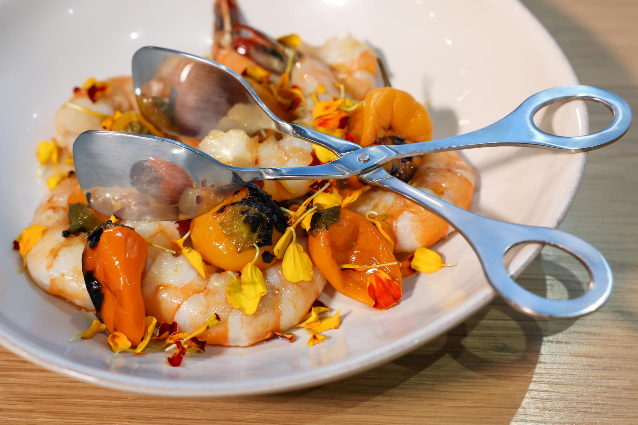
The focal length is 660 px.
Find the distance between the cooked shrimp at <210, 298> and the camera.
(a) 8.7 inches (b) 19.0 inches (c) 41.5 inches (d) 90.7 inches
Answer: a
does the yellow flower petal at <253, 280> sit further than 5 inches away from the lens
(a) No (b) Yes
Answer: b
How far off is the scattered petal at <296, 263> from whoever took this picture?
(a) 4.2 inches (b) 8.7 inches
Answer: b
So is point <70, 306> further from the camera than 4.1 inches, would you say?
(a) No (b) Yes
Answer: b
